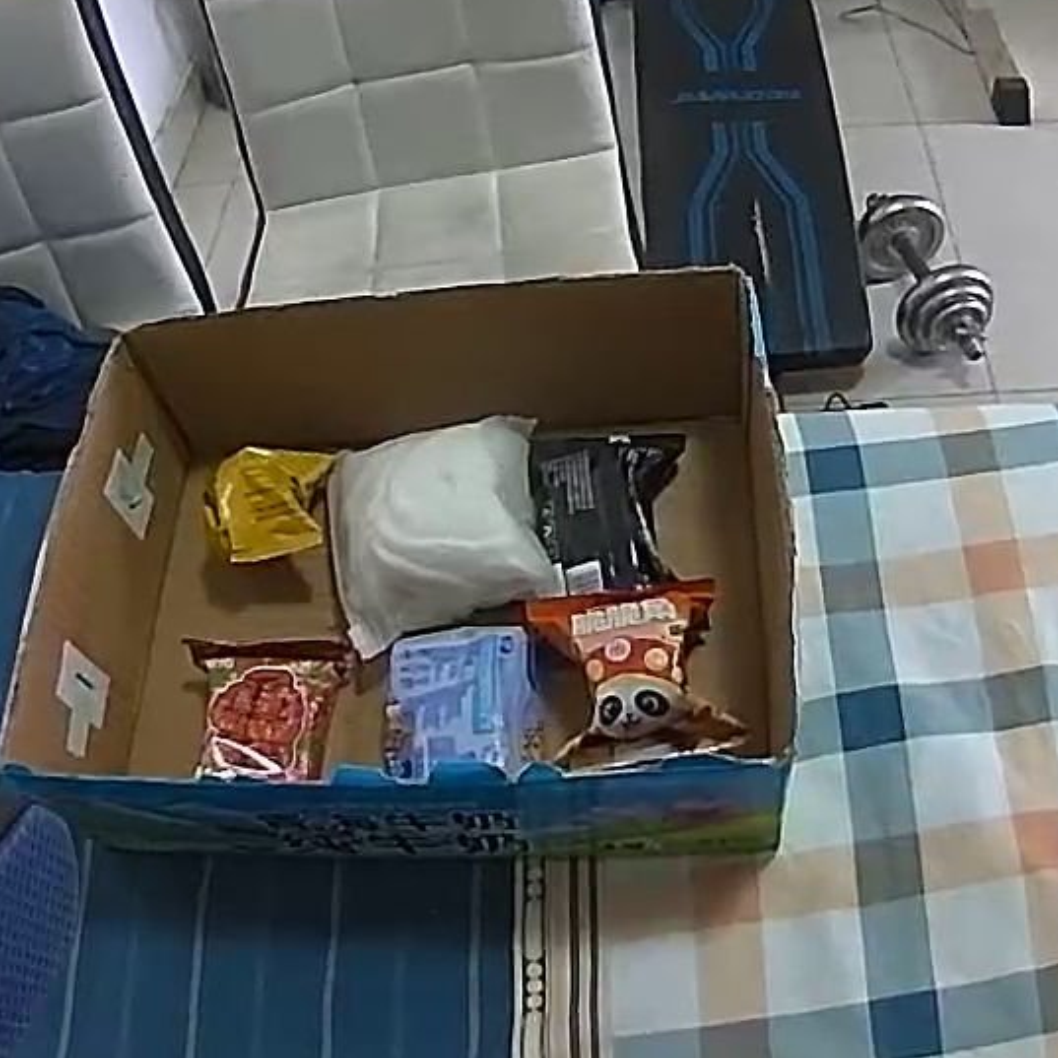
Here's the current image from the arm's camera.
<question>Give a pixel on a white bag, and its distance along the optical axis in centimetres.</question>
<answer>[438, 527], 56 cm</answer>
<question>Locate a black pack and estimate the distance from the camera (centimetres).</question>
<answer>[609, 487], 59 cm</answer>
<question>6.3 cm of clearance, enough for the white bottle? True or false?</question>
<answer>I can't find the white bottle in this picture.</answer>
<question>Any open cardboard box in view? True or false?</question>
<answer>True</answer>
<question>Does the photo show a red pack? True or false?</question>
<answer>True</answer>
